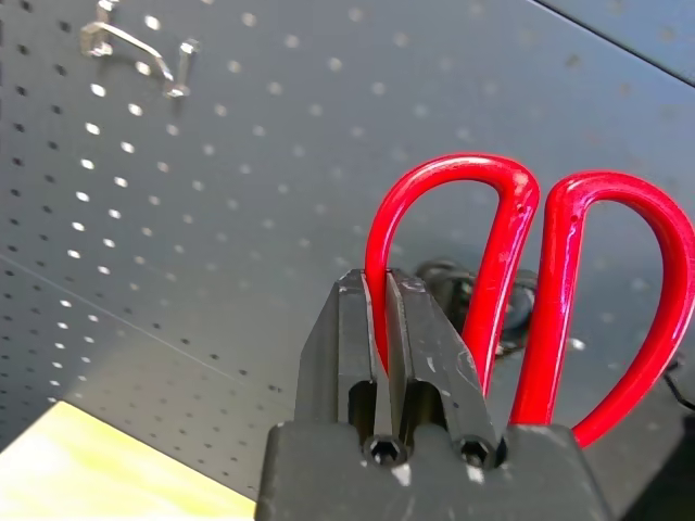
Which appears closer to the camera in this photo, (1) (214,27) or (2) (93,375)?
(1) (214,27)

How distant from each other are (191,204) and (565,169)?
209mm

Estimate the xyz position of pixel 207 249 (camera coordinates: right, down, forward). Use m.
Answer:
(-0.088, -0.007, 0.273)

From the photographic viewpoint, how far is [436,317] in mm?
97

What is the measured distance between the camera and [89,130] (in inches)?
10.04

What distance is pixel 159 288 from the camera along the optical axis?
11.63 inches

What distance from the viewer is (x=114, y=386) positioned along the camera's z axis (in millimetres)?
350

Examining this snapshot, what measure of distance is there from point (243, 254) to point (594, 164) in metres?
0.200

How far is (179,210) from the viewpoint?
10.44 inches

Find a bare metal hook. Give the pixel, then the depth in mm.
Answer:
(126, 37), 226 mm

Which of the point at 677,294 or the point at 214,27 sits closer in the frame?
the point at 677,294

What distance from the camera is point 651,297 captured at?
22.8 centimetres

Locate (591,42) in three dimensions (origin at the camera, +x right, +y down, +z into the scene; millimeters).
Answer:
(108, -95, 186)

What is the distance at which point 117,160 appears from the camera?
0.259m

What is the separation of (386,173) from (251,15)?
102mm

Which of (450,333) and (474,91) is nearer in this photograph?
(450,333)

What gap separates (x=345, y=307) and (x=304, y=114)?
15.2 centimetres

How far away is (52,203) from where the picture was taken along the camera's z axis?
0.931 feet
